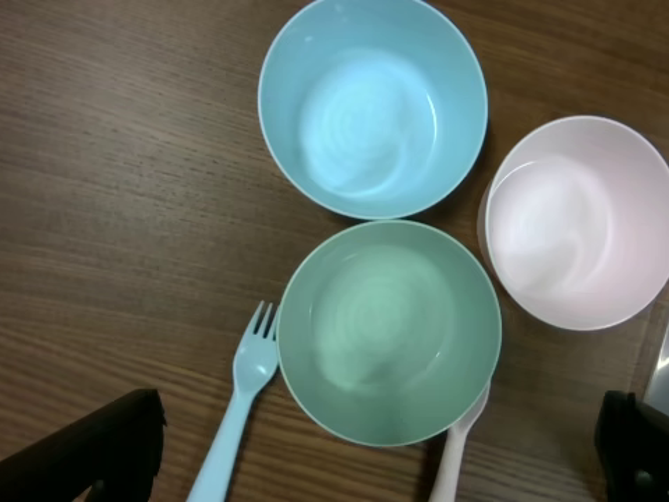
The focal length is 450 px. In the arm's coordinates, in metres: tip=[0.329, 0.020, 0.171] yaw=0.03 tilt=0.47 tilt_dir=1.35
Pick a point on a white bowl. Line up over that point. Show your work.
White bowl: pixel (581, 208)
Going straight down, the gripper lands at: (342, 307)
Gap right in the image: about 0.156 m
Gap up in the image: about 0.064 m
Image right, in the arm's axes = (cos(yaw), sin(yaw)) = (cos(0.03), sin(0.03)) = (1.000, 0.030)
Image up, in the arm's axes = (-sin(yaw), cos(yaw)) = (-0.030, 1.000)
Move = gap right * image right + gap up * image up = 0.156 * (1.000, 0.030) + 0.064 * (-0.030, 1.000) = (0.154, 0.069) m
Target = tip + move = (0.329, 0.020) + (0.154, 0.069) = (0.483, 0.089) m
Distance to move = sqrt(0.154^2 + 0.069^2) = 0.169 m
Lined up already (within 0.02 m)? 0.169 >= 0.02, so no
